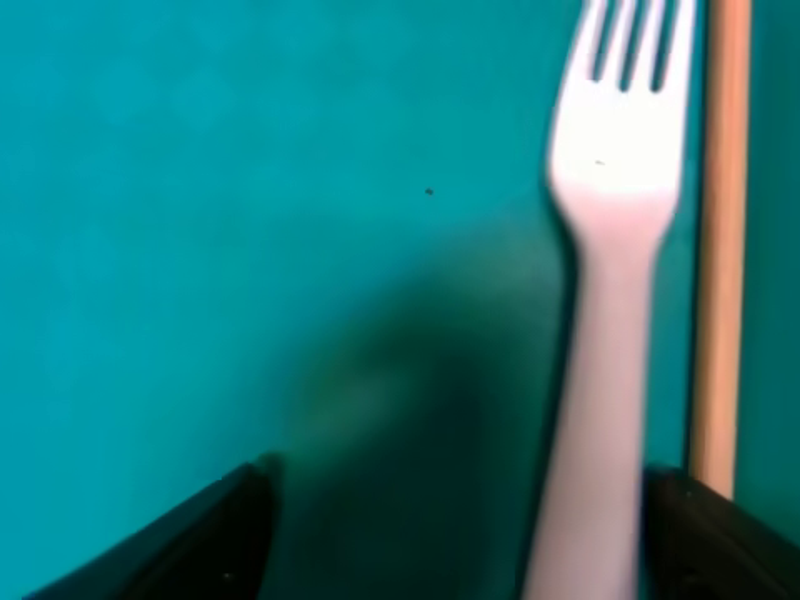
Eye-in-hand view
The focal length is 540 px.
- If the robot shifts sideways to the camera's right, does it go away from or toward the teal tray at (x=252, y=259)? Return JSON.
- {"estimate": "away from"}
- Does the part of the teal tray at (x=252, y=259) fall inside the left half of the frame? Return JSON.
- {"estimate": "yes"}
